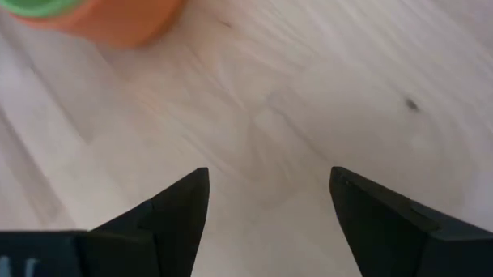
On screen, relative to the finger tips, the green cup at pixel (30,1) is higher.
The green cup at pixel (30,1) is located 12.1 centimetres from the end effector's fingertips.
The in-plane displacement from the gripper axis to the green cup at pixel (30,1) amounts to 9.7 centimetres to the left and 6.9 centimetres up.
